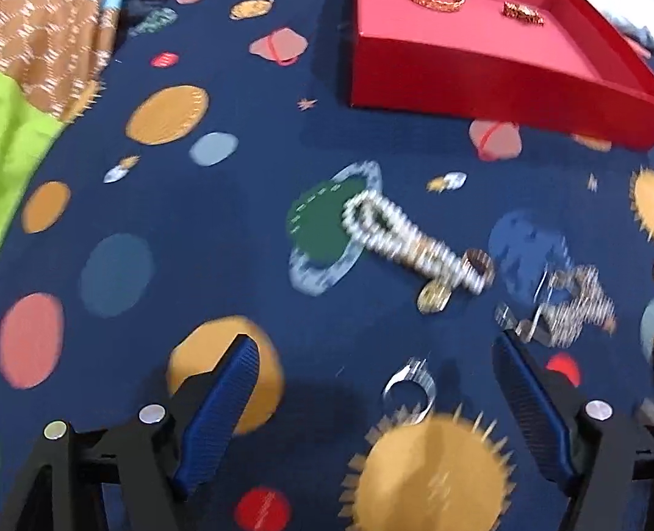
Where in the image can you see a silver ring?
[410, 388]

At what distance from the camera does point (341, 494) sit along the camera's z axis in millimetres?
123

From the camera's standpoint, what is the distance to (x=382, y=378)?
14.4 centimetres

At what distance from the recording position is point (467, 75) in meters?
0.176

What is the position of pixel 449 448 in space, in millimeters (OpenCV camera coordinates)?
(46, 74, 131)

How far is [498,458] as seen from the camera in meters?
0.128

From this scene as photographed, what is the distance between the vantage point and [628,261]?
0.549 ft

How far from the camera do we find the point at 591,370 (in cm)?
14.2

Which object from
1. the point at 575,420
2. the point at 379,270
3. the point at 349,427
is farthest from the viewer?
the point at 379,270

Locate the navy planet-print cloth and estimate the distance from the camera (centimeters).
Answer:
[227,217], 17.3 centimeters

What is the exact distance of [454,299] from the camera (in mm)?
158

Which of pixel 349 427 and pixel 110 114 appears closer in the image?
pixel 349 427

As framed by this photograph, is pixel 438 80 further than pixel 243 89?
No

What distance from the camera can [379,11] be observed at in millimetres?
264

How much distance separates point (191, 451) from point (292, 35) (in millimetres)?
273

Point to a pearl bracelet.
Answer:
(404, 235)

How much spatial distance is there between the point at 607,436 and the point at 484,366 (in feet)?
0.290

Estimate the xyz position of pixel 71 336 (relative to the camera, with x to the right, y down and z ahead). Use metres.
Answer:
(-0.120, 0.035, 0.144)

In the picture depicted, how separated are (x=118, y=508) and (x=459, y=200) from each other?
0.709 ft

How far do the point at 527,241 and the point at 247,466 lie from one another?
16.6 cm

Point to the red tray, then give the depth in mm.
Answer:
(496, 89), 181 mm
